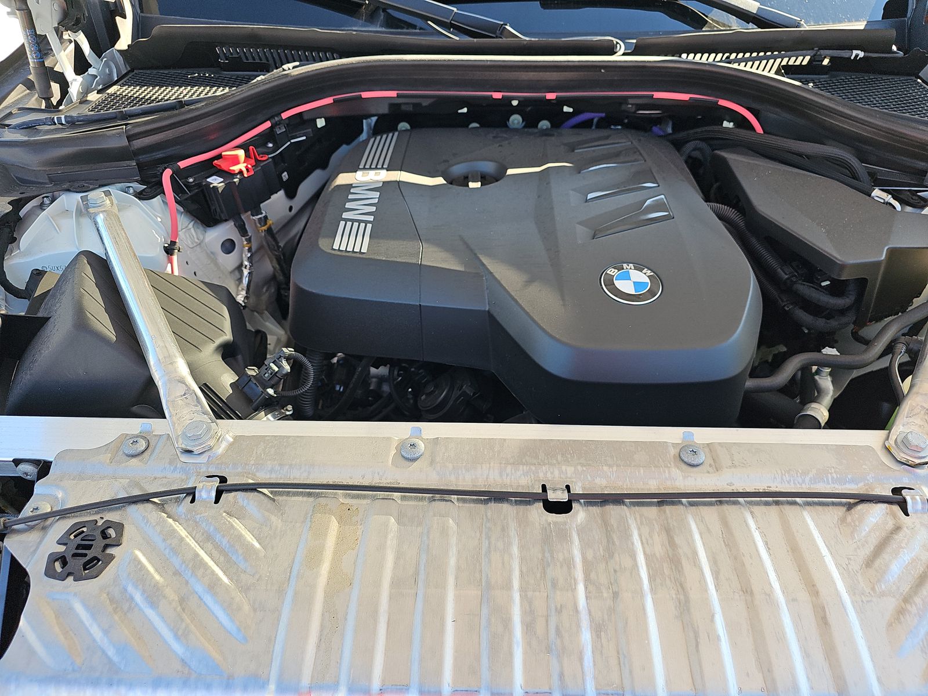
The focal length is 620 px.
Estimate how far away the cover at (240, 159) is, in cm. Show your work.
Edges: (214, 160), (266, 160)
True size ≈ 7.1 cm
Apparent size = 266 − 214 = 52 px
Distance = focal length × true size ÷ apparent size = 620 × 7.1 ÷ 52 = 84.7 cm
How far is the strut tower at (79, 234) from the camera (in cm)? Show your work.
Edges: (11, 248), (165, 229)
True size ≈ 20.5 cm
Apparent size = √((165 − 11)² + (248 − 229)²) = 155 px
Distance = focal length × true size ÷ apparent size = 620 × 20.5 ÷ 155 = 82.0 cm
